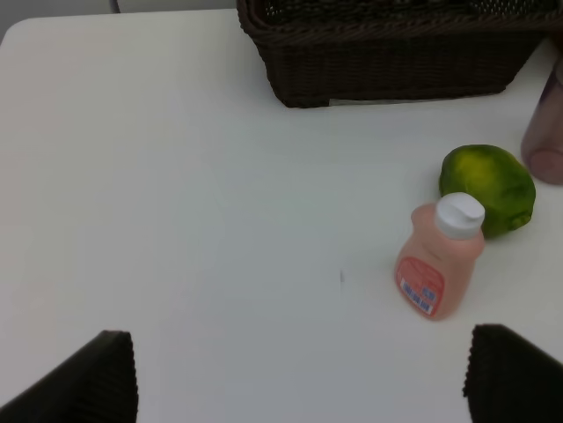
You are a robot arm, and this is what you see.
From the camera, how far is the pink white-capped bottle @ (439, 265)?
Roughly 34.5cm from the viewpoint.
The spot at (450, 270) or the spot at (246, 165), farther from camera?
The spot at (246, 165), it's more distant.
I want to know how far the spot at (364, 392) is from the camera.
Depth: 36.1cm.
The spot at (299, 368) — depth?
The depth is 37.1cm.
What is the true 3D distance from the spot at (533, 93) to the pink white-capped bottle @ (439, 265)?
~29.0cm
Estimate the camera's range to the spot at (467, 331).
Looks like 38.4cm.
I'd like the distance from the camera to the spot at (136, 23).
It's about 63.0cm away.
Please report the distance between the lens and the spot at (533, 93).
54.0cm, roughly.
